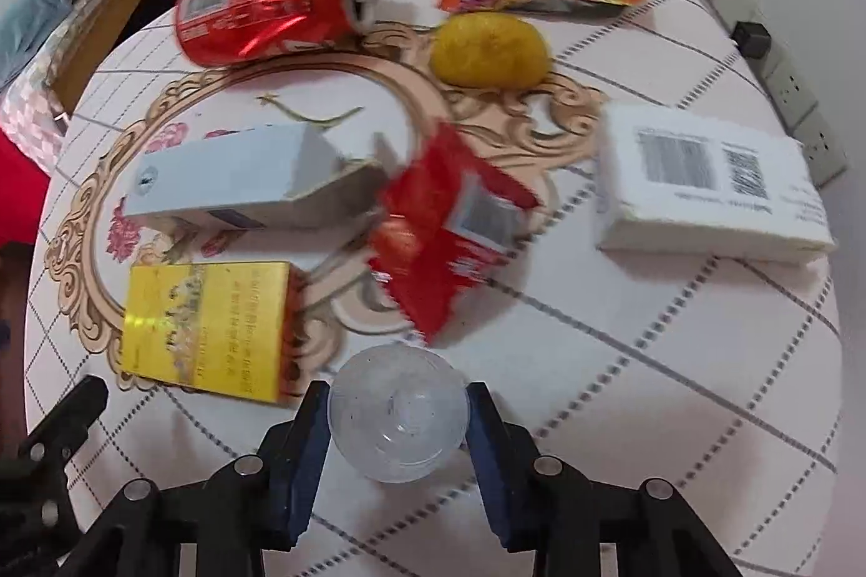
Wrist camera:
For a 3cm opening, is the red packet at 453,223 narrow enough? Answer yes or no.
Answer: No
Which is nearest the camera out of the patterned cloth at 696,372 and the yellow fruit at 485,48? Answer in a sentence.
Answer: Of the patterned cloth at 696,372 and the yellow fruit at 485,48, the shallower in depth is the patterned cloth.
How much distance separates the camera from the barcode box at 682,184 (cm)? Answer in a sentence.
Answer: In this image, the depth of the barcode box at 682,184 is roughly 9.5cm.
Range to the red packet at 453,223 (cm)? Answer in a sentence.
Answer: The red packet at 453,223 appears at a camera distance of 10.9cm.
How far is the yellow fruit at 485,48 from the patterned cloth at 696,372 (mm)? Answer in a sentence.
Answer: The yellow fruit at 485,48 and the patterned cloth at 696,372 sit about 156mm from each other.
